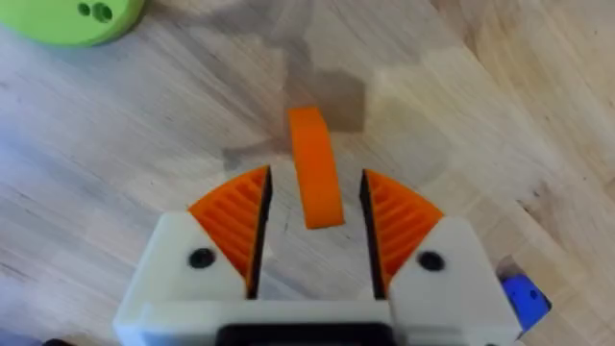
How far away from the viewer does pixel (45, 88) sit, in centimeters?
21.6 centimeters
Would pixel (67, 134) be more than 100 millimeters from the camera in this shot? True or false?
true
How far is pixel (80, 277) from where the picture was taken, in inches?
10.7 inches
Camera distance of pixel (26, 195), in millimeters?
241 millimeters
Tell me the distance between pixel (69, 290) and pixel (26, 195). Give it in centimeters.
8.5 centimeters
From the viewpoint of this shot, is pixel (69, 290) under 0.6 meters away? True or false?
true
